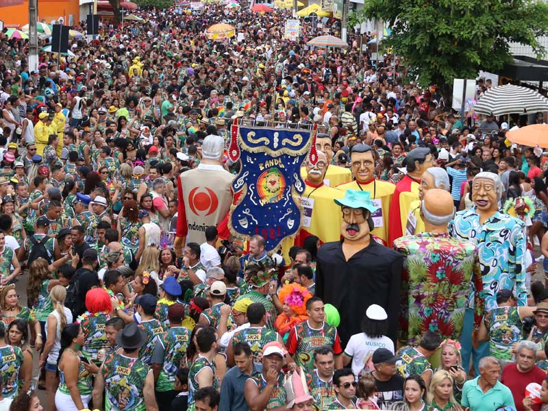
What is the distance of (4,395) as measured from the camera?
706cm

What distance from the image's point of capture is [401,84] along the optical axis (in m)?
29.1

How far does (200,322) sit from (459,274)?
2064 mm

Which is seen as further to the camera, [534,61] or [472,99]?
[534,61]

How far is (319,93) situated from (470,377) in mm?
17655

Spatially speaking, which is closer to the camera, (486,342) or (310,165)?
(486,342)

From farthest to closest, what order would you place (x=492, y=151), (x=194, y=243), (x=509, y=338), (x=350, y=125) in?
(x=350, y=125) > (x=492, y=151) > (x=194, y=243) > (x=509, y=338)

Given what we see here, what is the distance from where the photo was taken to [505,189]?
42.4ft

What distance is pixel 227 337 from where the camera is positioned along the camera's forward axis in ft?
23.6

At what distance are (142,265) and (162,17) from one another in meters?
61.8

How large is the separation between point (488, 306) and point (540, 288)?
0.47m

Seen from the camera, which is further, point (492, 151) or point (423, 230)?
point (492, 151)

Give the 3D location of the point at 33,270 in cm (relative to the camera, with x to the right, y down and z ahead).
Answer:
(-229, 62, 901)

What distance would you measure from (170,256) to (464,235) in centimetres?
289

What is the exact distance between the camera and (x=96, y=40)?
4062cm

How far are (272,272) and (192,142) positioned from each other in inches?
301

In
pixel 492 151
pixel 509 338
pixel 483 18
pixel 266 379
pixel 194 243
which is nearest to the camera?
pixel 266 379

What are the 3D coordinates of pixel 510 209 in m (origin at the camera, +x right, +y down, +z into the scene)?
(2.58, 0.05, 10.30)

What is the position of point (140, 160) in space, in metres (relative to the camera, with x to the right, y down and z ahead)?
(-2.03, -0.68, 14.33)

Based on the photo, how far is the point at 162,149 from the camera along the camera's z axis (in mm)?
15258

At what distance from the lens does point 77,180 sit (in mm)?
13031

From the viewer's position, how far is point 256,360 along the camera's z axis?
6.81 m

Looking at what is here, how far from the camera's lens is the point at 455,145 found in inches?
602
